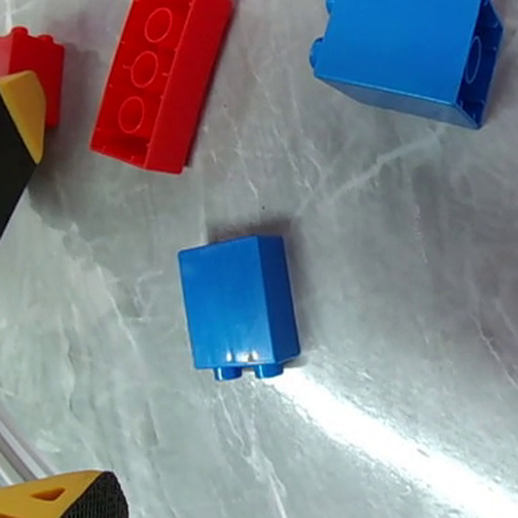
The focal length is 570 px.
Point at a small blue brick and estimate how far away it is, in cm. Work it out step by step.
Pixel: (236, 283)
Edge pixels: (229, 242), (248, 368)
Span in the image = sqrt((248 - 229)**2 + (368 - 242)**2) = 127 px
Real span ~ 3.8 cm
Distance = focal length * real span / span in the image = 570 * 3.8 / 127 = 17.1 cm
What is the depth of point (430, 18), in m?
0.128
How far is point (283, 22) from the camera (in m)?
0.180
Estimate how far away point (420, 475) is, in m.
0.158
